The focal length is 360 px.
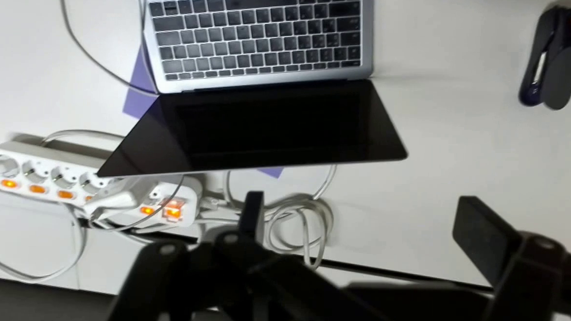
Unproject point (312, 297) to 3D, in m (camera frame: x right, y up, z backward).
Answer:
(0.006, -0.032, -0.082)

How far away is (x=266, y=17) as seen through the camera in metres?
0.47

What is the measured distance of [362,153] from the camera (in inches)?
13.37

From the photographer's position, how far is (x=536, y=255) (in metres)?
0.11

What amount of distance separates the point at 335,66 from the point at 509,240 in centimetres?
40.2

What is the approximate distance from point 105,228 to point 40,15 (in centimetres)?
34.4

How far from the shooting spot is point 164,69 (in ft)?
1.66

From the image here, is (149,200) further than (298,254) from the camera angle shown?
No

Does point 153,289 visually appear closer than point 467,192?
Yes

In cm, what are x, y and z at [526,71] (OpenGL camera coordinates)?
(33.7, 12.5, -49.2)

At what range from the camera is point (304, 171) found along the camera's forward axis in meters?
0.58

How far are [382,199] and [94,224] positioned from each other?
0.51m

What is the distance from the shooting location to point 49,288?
0.72 meters

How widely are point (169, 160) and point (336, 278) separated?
1.429ft

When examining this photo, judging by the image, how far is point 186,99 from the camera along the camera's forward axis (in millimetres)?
506

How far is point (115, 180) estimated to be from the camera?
54.6 cm

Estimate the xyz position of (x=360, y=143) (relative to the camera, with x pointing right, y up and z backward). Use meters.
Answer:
(0.076, 0.017, -0.355)

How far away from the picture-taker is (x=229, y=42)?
0.48 m

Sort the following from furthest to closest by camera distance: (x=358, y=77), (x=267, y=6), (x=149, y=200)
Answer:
(x=149, y=200), (x=358, y=77), (x=267, y=6)

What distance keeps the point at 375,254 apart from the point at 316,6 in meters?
0.43

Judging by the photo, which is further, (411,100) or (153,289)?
(411,100)

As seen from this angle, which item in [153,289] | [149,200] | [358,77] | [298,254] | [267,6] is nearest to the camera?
[153,289]

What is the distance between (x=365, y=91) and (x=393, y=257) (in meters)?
0.34
